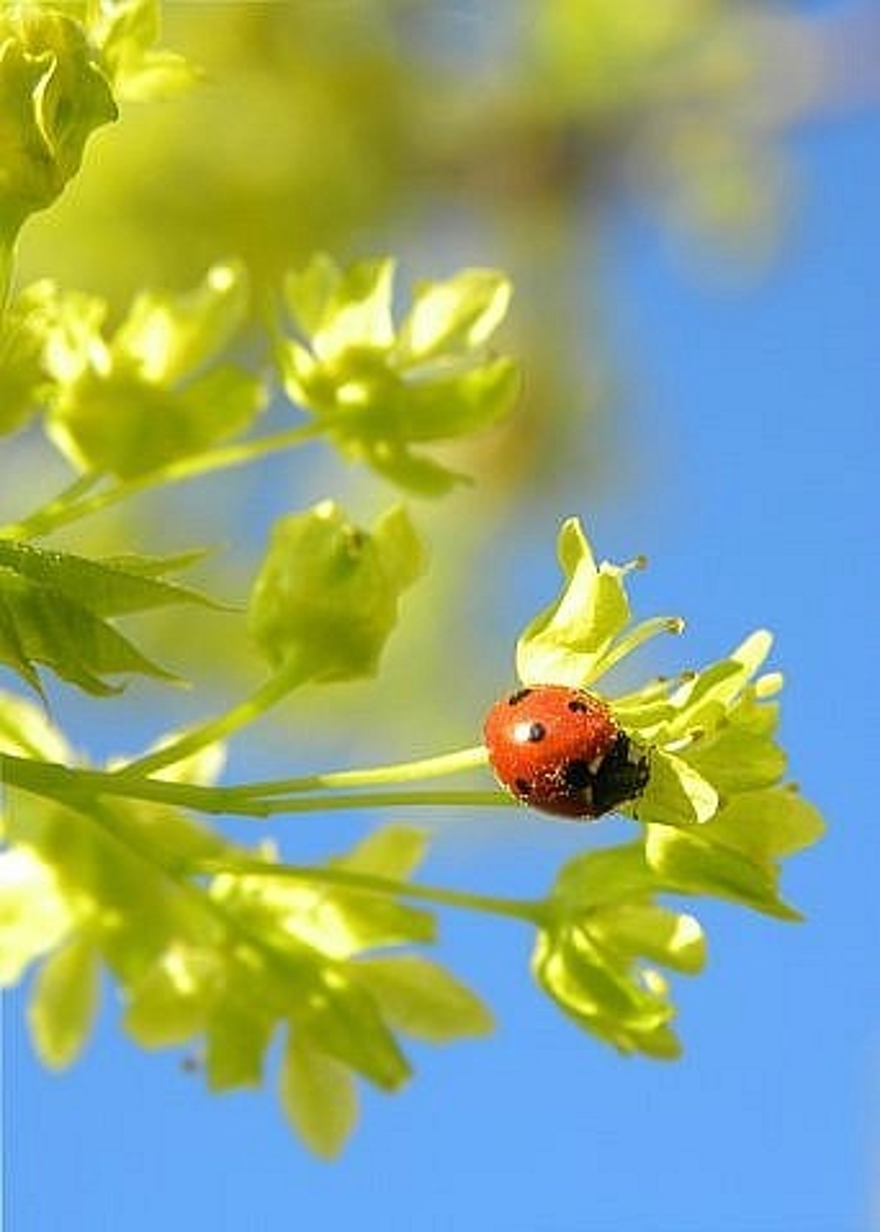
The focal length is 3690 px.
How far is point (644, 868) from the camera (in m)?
0.163
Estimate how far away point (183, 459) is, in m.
0.175
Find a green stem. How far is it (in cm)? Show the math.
Location: (376, 886)
Opposite edges: (186, 865), (544, 911)
Apparent size = sqrt((544 - 186)^2 + (911 - 865)^2) = 361 px
Real size: about 1.6 cm
Distance from the camera = focal length * real size / apparent size = 3690 * 1.6 / 361 = 16.4 cm
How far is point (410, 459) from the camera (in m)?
0.179
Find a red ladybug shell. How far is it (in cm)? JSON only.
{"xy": [562, 752], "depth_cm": 14.6}
